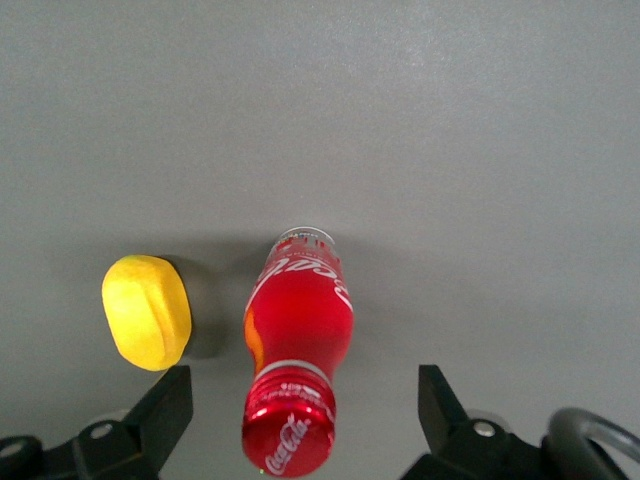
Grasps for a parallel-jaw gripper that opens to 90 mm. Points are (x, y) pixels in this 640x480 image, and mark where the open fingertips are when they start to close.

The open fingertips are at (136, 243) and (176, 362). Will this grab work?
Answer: Yes

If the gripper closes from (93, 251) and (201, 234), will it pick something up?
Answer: No

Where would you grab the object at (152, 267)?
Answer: [[98, 302], [212, 305]]

